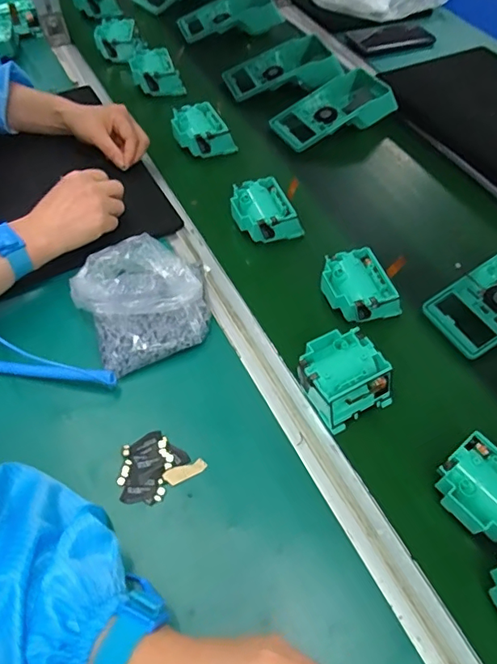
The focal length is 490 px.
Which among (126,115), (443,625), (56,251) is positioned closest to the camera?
(443,625)

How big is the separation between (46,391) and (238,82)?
62.5 cm

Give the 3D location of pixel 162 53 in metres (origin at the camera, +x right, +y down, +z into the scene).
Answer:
(-0.141, -0.456, 0.799)

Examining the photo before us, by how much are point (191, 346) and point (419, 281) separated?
291mm

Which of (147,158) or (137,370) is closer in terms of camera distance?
(137,370)

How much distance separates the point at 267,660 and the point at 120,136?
597 mm

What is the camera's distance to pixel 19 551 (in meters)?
0.314

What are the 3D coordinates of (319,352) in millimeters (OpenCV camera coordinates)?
(69, 20, 474)

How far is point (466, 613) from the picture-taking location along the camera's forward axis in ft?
1.307

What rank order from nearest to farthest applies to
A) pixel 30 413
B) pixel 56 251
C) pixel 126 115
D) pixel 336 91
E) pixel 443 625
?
pixel 443 625 < pixel 30 413 < pixel 56 251 < pixel 126 115 < pixel 336 91

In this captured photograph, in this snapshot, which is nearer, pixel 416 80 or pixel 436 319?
pixel 436 319

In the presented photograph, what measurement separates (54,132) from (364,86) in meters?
0.483

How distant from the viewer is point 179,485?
417 mm

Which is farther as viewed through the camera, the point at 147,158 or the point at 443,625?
the point at 147,158

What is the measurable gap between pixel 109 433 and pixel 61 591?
0.154 meters

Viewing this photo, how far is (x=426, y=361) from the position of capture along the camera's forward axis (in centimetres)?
51.6

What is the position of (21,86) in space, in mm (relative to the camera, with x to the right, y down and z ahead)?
(-313, -339, 667)

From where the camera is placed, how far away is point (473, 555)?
410 mm

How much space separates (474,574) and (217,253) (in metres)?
0.450

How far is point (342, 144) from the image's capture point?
72.8cm

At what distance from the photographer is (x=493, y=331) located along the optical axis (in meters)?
0.520

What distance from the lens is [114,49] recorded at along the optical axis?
0.835 metres

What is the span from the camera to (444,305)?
21.42 inches
